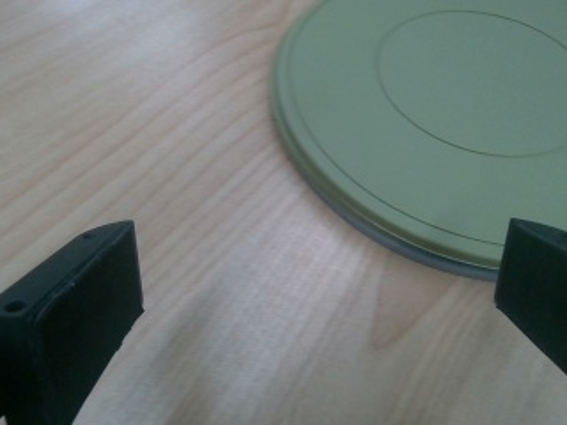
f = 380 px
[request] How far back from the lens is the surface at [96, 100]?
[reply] I'd estimate 16.3 cm.
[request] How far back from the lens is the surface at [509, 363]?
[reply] I'd estimate 11.2 cm.
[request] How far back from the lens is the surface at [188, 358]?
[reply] I'd estimate 11.1 cm.
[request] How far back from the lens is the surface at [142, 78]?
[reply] I'd estimate 17.0 cm.
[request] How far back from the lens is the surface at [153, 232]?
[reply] I'd estimate 13.1 cm.
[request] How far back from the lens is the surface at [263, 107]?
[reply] I'd estimate 16.2 cm.
